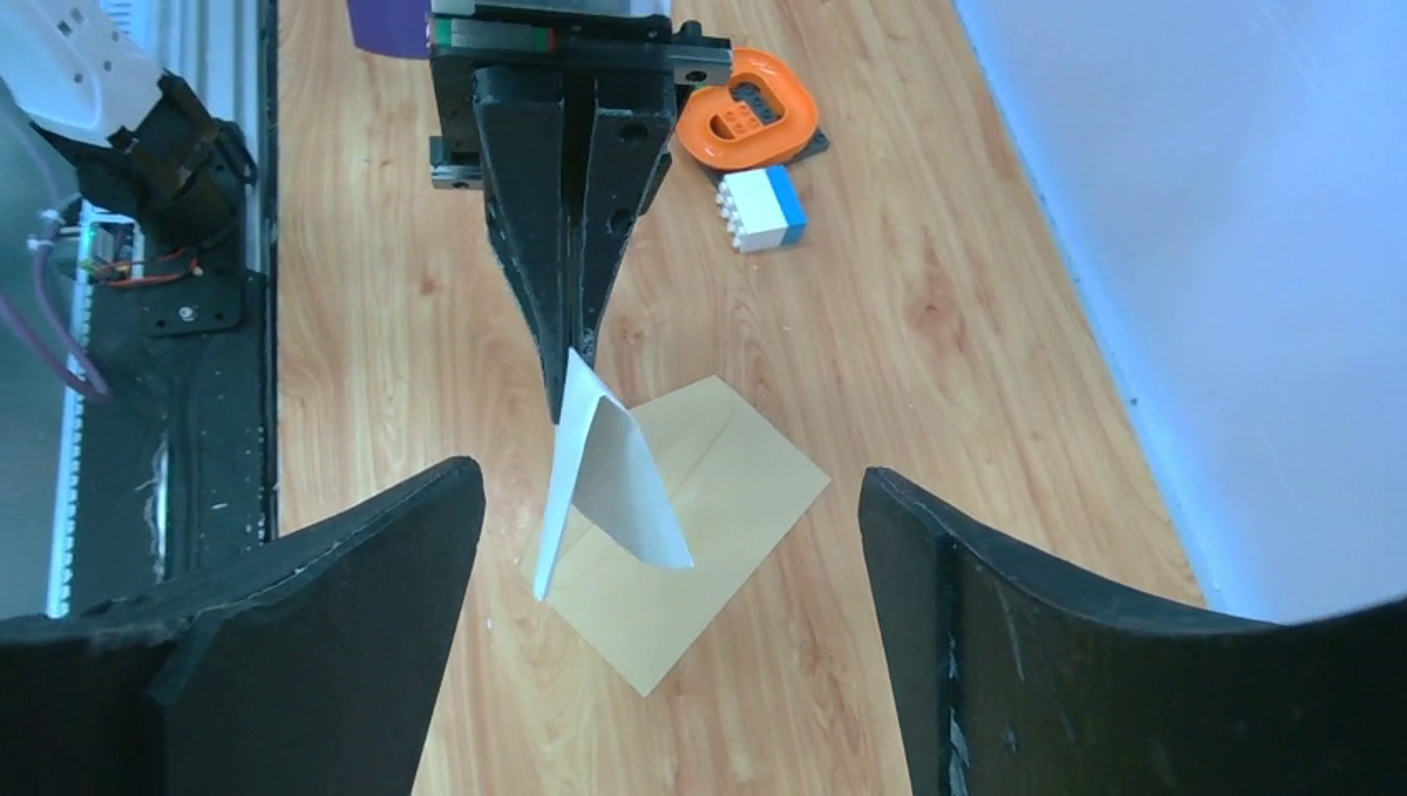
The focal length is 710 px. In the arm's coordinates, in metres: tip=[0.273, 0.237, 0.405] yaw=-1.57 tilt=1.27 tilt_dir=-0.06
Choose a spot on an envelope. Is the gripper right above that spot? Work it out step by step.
Envelope: pixel (745, 481)
Spot straight below the gripper: (635, 543)
Gap right in the image ≈ 0.114 m
Gap up in the image ≈ 0.111 m
Image right, in the arm's axes = (cos(yaw), sin(yaw)) = (cos(-1.57), sin(-1.57)) = (0.001, -1.000)
Image up, in the arm's axes = (-sin(yaw), cos(yaw)) = (1.000, 0.001)
Move = gap right * image right + gap up * image up = 0.114 * (0.001, -1.000) + 0.111 * (1.000, 0.001) = (0.111, -0.114) m
Goal = tip + move = (0.273, 0.237) + (0.111, -0.114) = (0.384, 0.123) m
Distance to move = sqrt(0.111^2 + (-0.114)^2) = 0.159 m
Lined up (within 0.02 m)? 0.159 >= 0.02, so no
